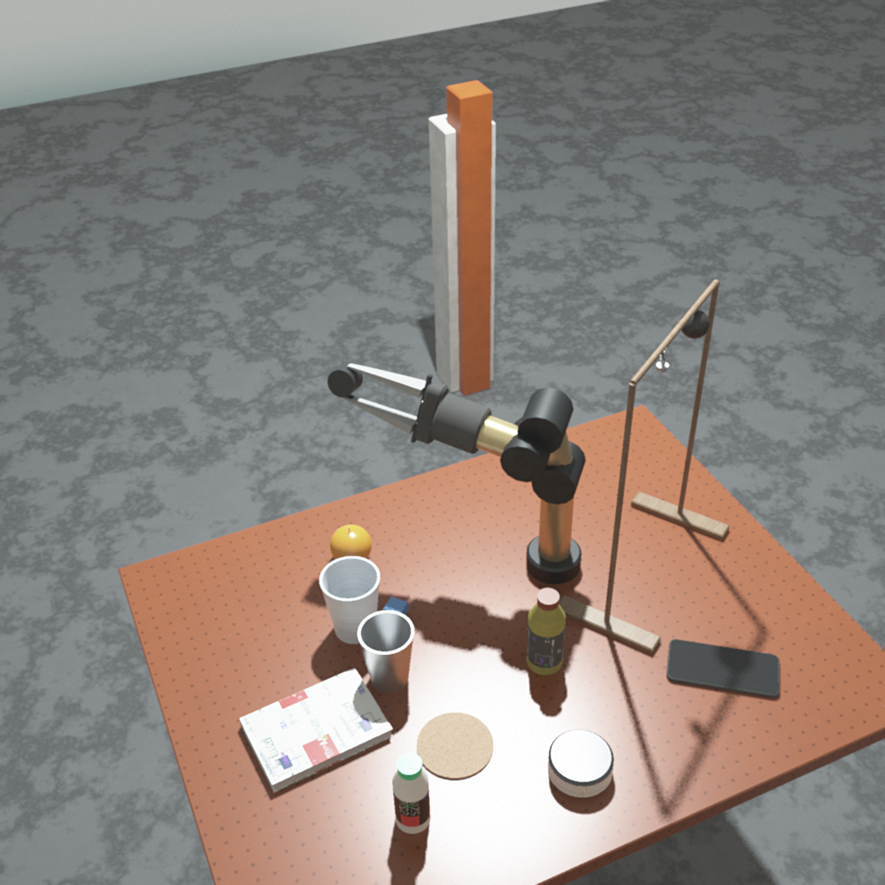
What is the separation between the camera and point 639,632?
160.6 cm

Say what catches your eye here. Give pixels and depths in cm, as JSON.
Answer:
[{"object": "coaster", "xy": [455, 745], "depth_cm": 147.3}]

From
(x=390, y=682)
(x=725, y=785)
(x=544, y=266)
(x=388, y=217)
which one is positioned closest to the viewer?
(x=725, y=785)

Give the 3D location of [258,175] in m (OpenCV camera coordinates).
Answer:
(-0.755, -1.097, 4.515)

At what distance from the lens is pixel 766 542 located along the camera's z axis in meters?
1.76

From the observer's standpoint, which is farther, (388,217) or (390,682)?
(388,217)

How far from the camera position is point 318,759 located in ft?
4.74

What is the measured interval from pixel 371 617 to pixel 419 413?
0.974 feet

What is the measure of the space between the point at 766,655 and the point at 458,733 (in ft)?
1.51

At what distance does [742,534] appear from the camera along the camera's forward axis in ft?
5.82

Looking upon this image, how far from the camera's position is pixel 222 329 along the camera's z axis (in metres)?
3.64

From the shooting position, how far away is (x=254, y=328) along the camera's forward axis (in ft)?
11.95

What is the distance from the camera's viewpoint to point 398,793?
1.33 meters

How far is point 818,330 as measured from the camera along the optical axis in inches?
140.21

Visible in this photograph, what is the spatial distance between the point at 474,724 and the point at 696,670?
32.6cm

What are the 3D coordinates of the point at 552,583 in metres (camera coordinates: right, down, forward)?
(0.170, 0.218, 1.693)

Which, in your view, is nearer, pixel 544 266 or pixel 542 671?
pixel 542 671

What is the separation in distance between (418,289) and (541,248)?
0.52m
